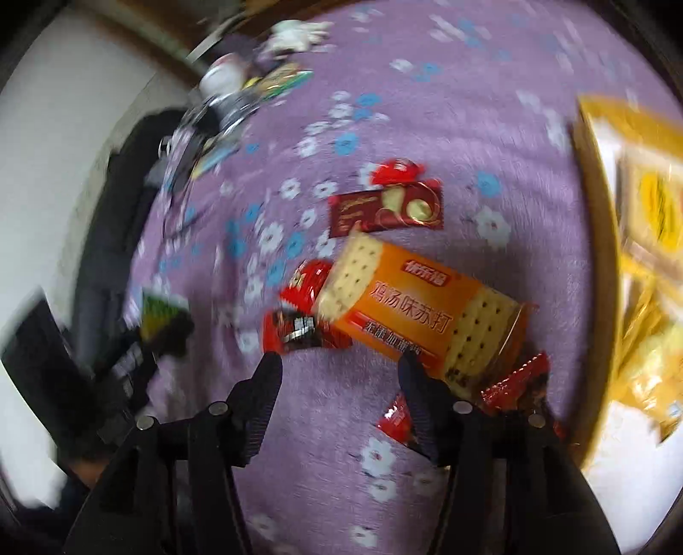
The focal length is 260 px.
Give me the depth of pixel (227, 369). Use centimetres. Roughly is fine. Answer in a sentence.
From the lens, pixel (227, 369) is about 21 cm away.
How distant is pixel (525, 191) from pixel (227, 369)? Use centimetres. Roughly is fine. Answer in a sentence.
Taking depth into account, pixel (227, 369) and pixel (525, 191) are 27 cm apart.
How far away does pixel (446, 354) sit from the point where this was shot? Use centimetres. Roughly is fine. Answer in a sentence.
Pixel (446, 354) has a depth from the camera of 12 cm.
